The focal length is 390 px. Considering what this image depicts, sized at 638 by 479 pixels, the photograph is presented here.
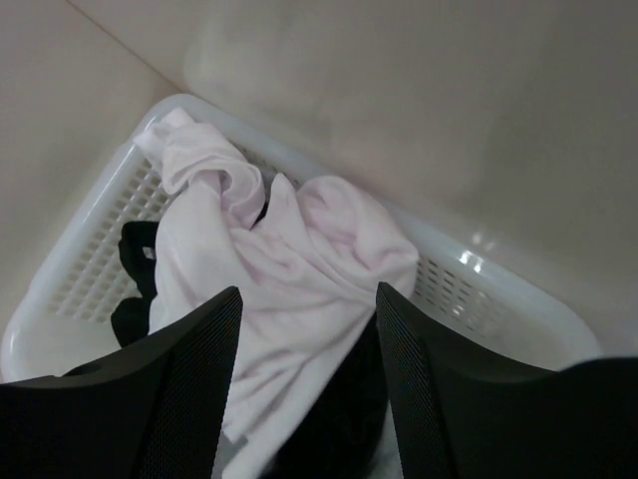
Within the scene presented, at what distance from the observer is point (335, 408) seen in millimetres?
226

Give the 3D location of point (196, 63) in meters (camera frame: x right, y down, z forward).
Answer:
(-0.076, -0.111, 0.240)

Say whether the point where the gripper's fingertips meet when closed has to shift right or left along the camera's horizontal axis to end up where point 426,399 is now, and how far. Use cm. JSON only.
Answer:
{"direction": "right", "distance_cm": 2.7}

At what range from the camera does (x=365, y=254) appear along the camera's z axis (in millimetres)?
189

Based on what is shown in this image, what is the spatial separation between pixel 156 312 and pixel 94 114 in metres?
0.154

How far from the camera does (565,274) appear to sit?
0.161 metres

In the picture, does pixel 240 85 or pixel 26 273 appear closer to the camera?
pixel 240 85

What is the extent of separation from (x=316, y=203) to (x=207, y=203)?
7.0 centimetres

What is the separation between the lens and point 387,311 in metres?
0.129

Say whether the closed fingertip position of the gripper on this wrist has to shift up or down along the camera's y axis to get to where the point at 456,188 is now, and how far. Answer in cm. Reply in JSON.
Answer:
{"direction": "up", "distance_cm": 4.3}

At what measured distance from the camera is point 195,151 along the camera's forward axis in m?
0.261

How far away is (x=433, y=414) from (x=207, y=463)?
0.219 feet

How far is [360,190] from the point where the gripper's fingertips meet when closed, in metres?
0.080

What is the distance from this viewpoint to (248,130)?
265 millimetres

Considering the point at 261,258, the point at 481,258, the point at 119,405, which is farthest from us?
the point at 261,258

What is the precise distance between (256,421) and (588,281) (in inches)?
7.22

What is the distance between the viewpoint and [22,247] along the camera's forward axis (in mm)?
299

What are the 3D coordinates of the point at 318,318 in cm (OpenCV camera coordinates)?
(-0.1, 4.3, 22.2)

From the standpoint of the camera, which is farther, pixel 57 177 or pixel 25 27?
pixel 57 177

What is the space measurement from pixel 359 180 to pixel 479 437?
0.576 feet

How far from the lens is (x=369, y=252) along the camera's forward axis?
188 millimetres

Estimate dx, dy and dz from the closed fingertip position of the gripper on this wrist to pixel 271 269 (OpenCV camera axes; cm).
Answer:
(-2.2, -0.4, 6.7)

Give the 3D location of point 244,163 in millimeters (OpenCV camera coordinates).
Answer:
(-48, -50, 247)

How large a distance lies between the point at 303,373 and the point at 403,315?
13.4cm

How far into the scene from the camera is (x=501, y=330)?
209 millimetres

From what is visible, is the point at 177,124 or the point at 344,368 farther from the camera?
the point at 177,124

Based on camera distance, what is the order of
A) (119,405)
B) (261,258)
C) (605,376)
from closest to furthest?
(605,376)
(119,405)
(261,258)
